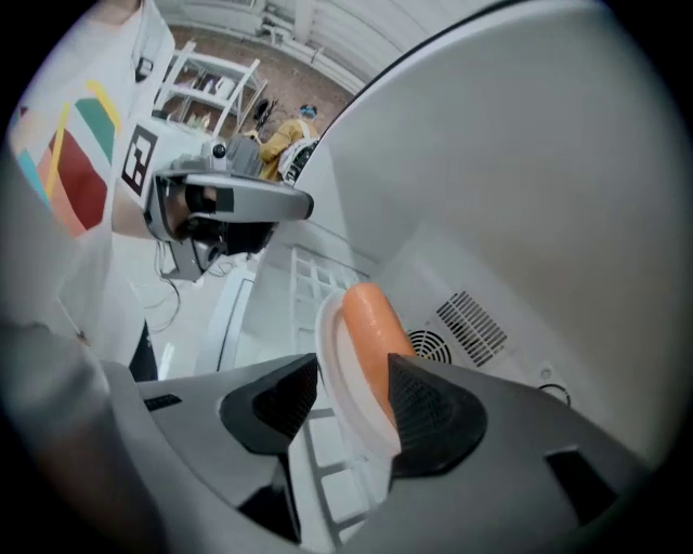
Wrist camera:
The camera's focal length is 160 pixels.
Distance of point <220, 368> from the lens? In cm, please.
28.2

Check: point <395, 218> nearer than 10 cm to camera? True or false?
False

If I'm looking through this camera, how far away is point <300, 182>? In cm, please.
18.4

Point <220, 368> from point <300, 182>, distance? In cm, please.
40.8

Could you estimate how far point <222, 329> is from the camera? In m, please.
0.355

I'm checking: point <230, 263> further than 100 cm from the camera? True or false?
True

